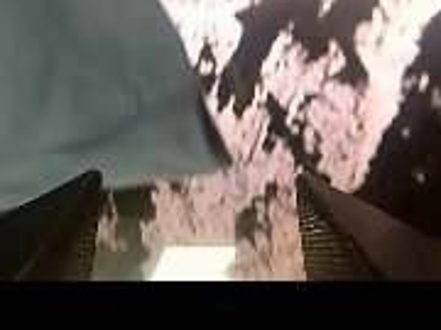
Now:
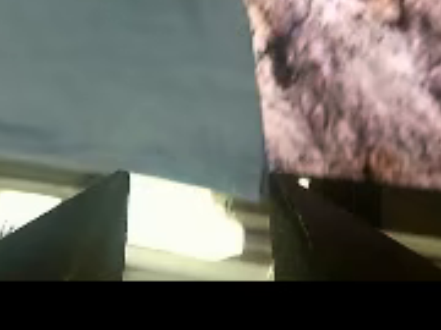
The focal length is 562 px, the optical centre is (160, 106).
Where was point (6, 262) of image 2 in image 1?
on the gripper
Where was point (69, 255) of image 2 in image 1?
on the gripper
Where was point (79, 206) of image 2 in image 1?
on the gripper
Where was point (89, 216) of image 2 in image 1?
on the gripper
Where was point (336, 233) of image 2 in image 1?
on the gripper
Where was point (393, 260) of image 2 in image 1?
on the gripper
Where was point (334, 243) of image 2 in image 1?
on the gripper
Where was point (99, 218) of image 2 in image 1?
on the gripper
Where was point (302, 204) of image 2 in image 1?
on the gripper
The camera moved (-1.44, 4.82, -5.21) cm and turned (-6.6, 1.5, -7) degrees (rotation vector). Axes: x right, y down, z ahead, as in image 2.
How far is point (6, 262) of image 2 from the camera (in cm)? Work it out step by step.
Same point in image 1: it moves with the camera, so can't triangulate
Depth ~ 10.6 cm
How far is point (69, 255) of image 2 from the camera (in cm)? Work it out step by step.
Same point in image 1: it moves with the camera, so can't triangulate
Depth ~ 11.6 cm
